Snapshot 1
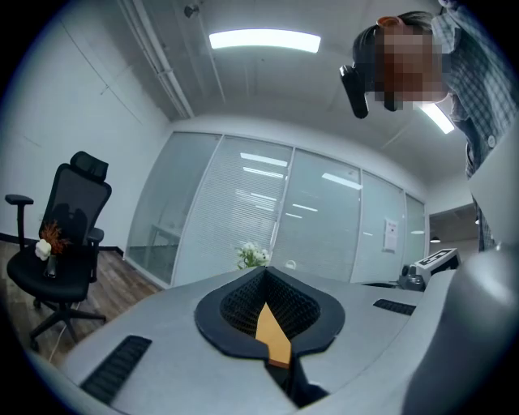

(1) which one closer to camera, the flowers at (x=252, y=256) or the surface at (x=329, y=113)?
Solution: The flowers at (x=252, y=256) are closer.
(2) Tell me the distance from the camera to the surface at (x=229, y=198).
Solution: Estimated at 4.8 feet.
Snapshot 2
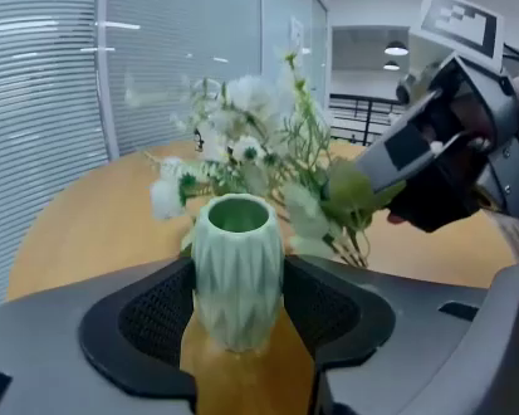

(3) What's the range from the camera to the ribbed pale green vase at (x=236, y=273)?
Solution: The depth is 0.3 feet.
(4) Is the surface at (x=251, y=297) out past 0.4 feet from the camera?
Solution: No.
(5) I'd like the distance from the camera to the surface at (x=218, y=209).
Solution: I'd estimate 0.3 feet.
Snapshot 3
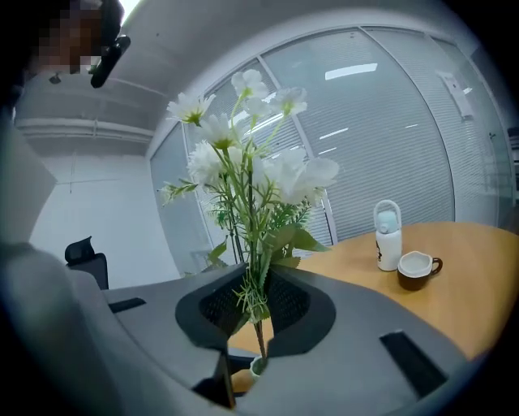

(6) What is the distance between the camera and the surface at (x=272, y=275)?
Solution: It's about 0.3 feet away.
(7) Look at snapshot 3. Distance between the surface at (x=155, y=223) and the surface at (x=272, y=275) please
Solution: They're about 7.3 feet apart.
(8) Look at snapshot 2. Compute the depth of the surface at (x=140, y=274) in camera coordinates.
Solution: Somewhere near 0.2 feet.
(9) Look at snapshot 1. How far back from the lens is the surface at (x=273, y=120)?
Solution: It's roughly 5.7 feet from the lens.
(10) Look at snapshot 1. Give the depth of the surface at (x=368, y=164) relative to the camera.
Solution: Somewhere near 5.1 feet.
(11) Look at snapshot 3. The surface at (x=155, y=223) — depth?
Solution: 5.2 feet.
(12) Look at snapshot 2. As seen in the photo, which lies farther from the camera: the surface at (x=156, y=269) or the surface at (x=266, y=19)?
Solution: The surface at (x=266, y=19) is further.
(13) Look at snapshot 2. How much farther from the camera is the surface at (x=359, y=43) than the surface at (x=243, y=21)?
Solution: The gap is 6.9 feet.
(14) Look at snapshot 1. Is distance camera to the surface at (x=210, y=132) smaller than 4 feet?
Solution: No.
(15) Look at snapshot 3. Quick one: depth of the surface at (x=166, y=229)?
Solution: It's roughly 5.2 feet from the lens.
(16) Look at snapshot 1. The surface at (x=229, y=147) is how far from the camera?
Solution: That's 5.3 feet.
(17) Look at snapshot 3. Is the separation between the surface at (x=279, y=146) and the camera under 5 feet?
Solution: Yes.
